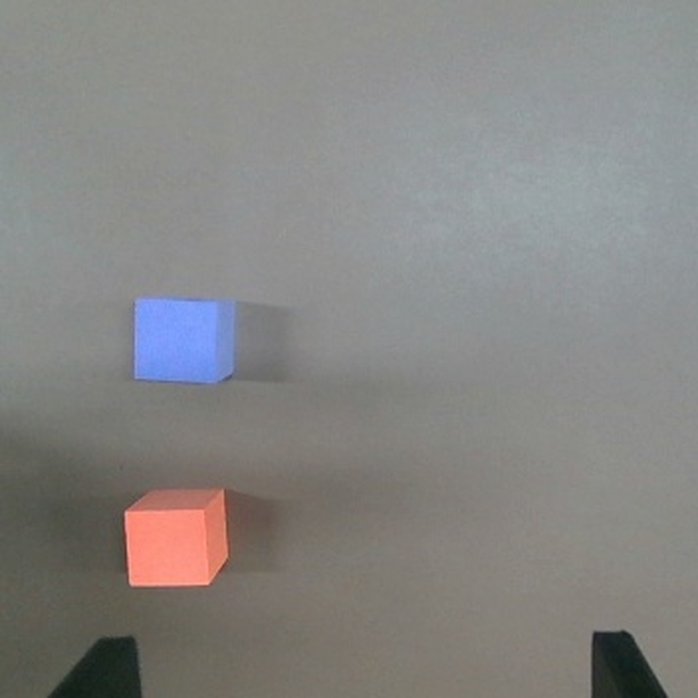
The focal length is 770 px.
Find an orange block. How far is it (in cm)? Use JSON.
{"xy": [177, 528], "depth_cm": 58.1}
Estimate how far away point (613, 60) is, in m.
0.58
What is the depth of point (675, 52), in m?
0.58
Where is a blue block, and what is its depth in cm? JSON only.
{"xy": [185, 336], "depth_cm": 55.3}
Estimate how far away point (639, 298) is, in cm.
61.0
